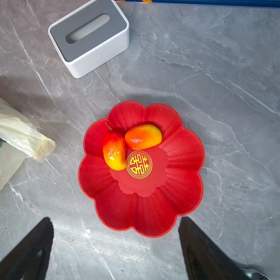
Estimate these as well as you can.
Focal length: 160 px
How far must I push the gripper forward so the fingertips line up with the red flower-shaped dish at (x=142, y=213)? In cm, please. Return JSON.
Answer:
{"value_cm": 15.8}
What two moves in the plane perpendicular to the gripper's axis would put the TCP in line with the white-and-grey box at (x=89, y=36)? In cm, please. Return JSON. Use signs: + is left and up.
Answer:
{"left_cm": 6.5, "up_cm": 11.7}
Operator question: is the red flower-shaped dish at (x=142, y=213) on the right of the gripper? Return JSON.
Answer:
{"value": true}
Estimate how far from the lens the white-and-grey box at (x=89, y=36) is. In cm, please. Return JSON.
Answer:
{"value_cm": 37.7}
